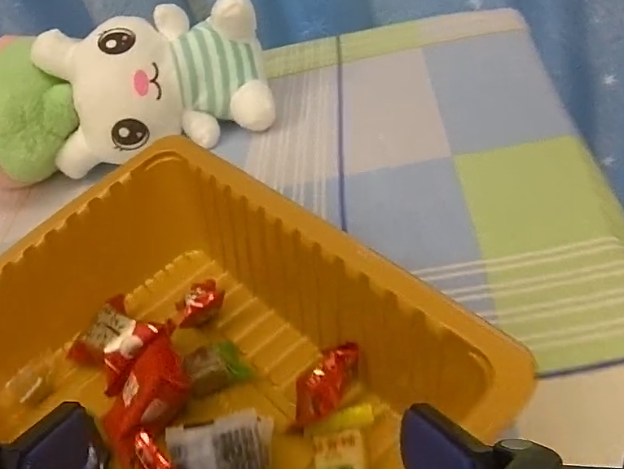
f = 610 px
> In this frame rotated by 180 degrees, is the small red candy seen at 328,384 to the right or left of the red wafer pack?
left
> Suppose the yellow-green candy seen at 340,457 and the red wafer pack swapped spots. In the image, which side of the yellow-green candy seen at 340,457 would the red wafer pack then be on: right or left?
right
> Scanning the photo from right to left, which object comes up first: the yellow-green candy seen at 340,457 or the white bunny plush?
the yellow-green candy
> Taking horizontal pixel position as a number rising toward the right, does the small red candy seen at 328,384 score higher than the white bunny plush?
yes
